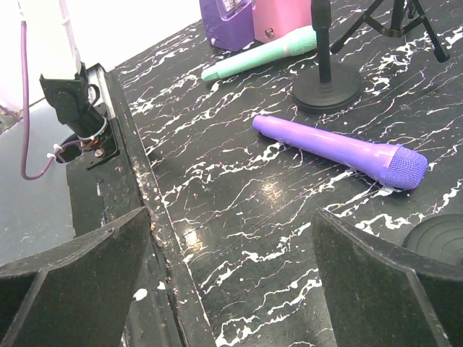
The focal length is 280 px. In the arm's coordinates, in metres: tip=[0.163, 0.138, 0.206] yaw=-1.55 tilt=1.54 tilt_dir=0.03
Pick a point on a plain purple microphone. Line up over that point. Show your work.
Plain purple microphone: at (394, 165)
Spot straight below the gripper: (286, 305)
Offset right in the picture: about 0.137 m
Offset up in the picture: about 0.118 m
Picture right, in the arm's axes = (cos(yaw), sin(yaw)) = (cos(-1.55), sin(-1.55)) = (0.021, -1.000)
Picture up, in the arm's axes = (-sin(yaw), cos(yaw)) = (1.000, 0.021)
Move = offset right * picture right + offset up * picture up = 0.137 * (0.021, -1.000) + 0.118 * (1.000, 0.021) = (0.121, -0.135) m
Target = tip + move = (0.163, 0.138) + (0.121, -0.135) = (0.284, 0.003) m
Distance to move = sqrt(0.121^2 + (-0.135)^2) = 0.181 m
Lined up already (within 0.02 m)? 0.181 >= 0.02, so no
